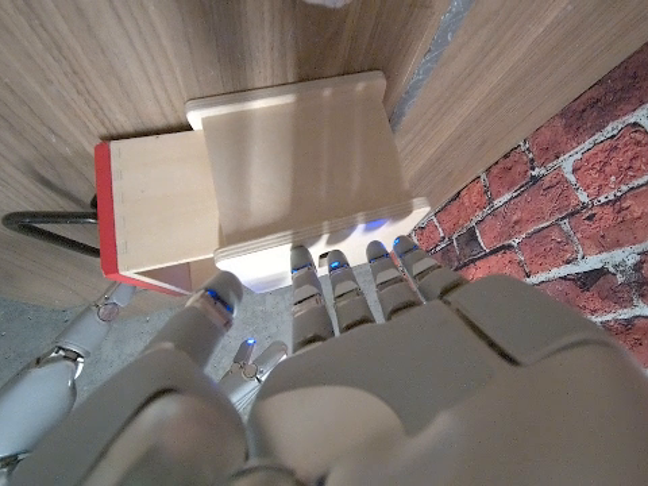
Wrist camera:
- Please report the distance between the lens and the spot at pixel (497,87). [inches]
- I'd say 11.6 in.
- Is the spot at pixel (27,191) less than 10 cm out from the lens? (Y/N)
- N
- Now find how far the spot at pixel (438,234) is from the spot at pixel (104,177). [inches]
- I get 24.8 in.
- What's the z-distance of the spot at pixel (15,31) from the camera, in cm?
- It's roughly 16.4 cm from the lens.
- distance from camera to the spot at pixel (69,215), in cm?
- The depth is 24.6 cm.
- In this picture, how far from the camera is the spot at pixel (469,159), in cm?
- Roughly 45.3 cm.
